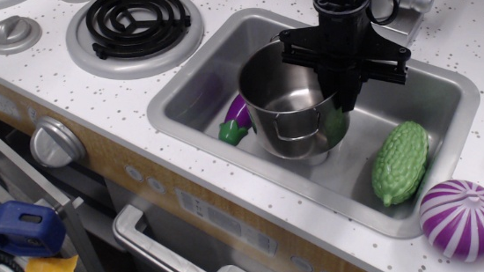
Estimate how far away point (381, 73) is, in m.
0.411
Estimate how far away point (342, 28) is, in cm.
38.4
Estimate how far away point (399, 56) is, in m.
0.394
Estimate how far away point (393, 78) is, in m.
0.410
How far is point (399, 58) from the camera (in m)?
0.393
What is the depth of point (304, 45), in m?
0.414
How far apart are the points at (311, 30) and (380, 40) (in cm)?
5.4
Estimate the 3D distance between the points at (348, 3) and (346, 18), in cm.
1.1
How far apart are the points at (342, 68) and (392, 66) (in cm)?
3.9
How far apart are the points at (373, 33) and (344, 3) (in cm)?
5.9
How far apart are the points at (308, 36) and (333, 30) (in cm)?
3.4
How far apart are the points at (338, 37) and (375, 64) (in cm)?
4.4
